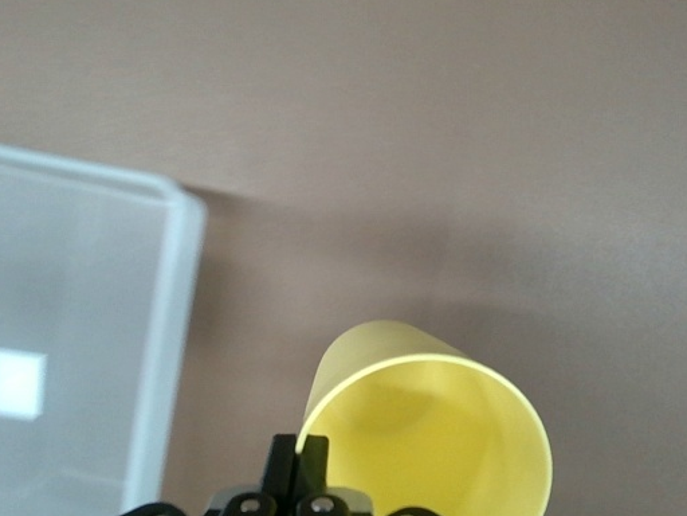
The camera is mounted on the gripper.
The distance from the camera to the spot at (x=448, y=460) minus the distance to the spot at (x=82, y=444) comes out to -14.8 cm.
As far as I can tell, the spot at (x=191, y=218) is 34.9 cm from the camera.
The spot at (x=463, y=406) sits 22.1 cm from the camera.
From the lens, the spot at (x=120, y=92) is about 33.8 cm away.
